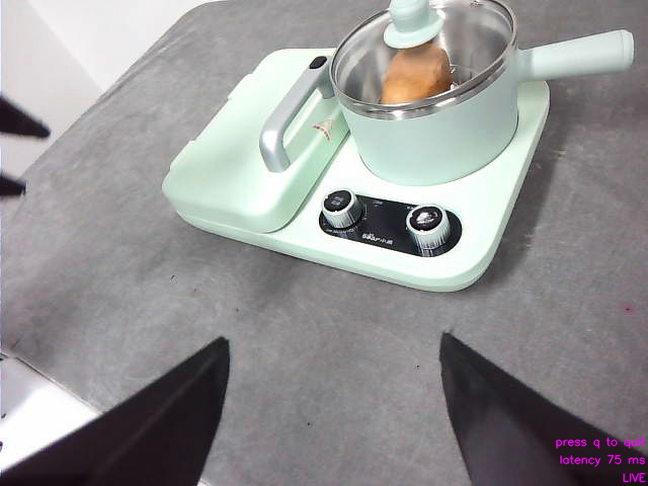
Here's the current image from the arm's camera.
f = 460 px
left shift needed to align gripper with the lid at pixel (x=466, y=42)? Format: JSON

{"answer": false}

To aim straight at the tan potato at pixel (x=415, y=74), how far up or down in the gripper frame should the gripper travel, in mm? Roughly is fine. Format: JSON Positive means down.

{"down_mm": -64}

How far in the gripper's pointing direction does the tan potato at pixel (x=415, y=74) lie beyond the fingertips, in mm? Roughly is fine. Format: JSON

{"answer_mm": 304}

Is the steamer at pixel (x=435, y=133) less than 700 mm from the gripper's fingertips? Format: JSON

{"answer": true}

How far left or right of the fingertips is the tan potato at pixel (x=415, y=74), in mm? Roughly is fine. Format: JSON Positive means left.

{"left_mm": -70}

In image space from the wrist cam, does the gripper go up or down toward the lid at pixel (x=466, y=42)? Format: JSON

{"answer": "up"}

